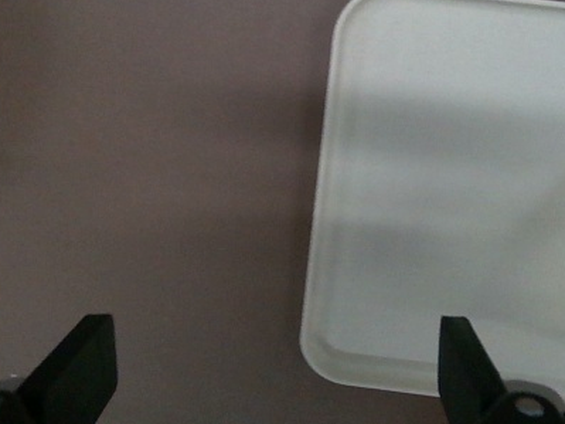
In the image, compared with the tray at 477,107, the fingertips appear lower.
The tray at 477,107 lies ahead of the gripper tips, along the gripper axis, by 18cm.
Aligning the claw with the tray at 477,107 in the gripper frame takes 11cm right and 5cm up.
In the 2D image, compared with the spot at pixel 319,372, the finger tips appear higher.
